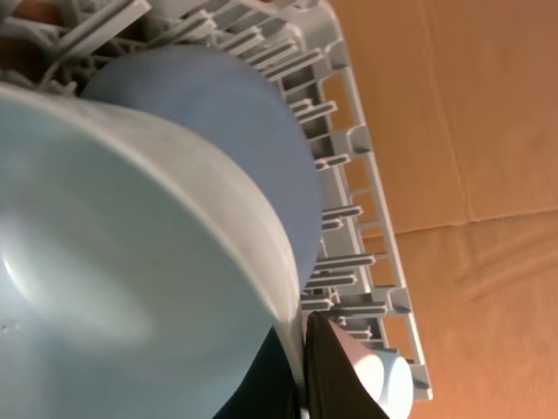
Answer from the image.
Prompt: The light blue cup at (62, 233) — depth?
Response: 126 mm.

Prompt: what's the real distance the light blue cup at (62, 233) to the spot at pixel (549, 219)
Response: 492 mm.

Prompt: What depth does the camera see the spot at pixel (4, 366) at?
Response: 121 mm.

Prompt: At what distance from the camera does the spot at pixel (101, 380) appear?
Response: 134 mm.

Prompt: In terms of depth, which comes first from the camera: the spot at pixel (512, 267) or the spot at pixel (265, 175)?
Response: The spot at pixel (265, 175).

